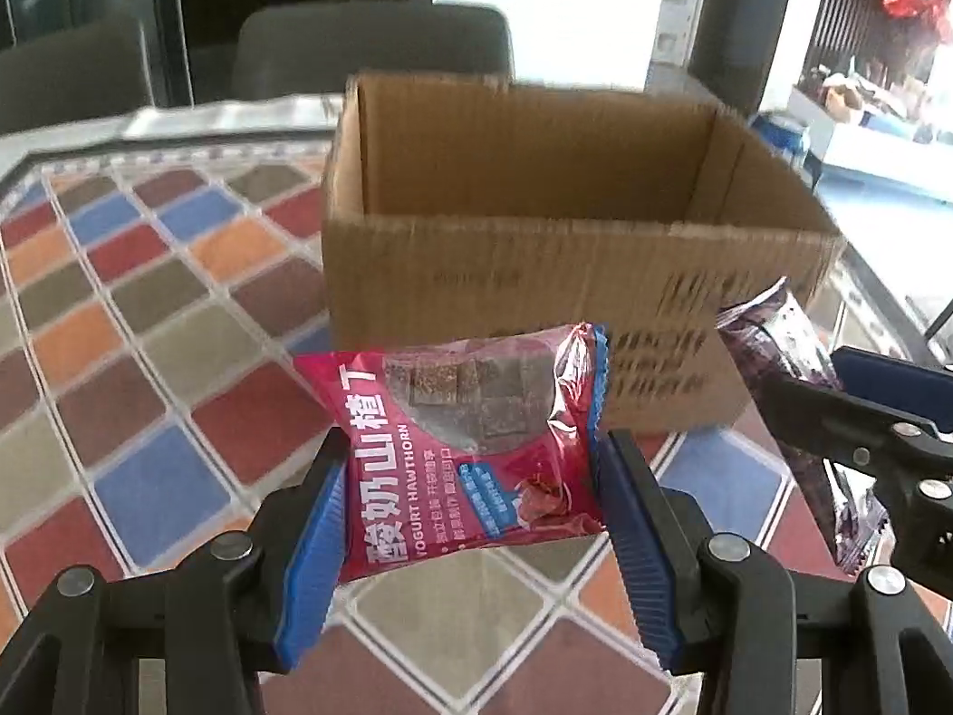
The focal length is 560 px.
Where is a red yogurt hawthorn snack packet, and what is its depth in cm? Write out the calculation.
Position in the image: (473, 438)
Endpoints: (448, 344), (488, 545)
Apparent span = √((488 - 448)² + (545 - 344)²) = 205 px
Physical span ≈ 4.2 cm
Distance from the camera = focal length × physical span / apparent span = 560 × 4.2 / 205 = 11.5 cm
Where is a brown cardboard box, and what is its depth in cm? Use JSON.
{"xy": [609, 176], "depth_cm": 34.3}
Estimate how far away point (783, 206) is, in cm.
26.5
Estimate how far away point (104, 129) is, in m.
0.58
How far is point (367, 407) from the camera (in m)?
0.11
